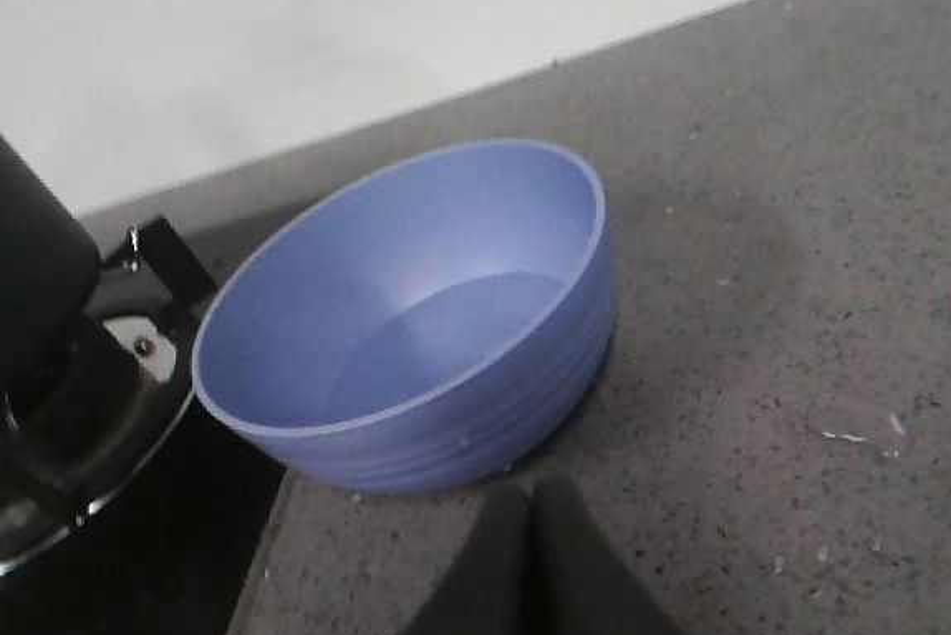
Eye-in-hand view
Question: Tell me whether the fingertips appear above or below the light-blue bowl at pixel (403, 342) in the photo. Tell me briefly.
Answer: The fingertips appear below the light-blue bowl at pixel (403, 342) in the photo.

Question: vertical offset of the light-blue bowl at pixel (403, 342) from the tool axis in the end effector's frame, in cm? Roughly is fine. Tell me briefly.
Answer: Move the gripper 6 cm down.

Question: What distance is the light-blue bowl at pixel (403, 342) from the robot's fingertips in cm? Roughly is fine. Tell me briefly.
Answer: 23 cm, roughly.

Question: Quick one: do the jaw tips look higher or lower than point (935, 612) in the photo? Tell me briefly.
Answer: In the photo, the jaw tips appear higher than point (935, 612).

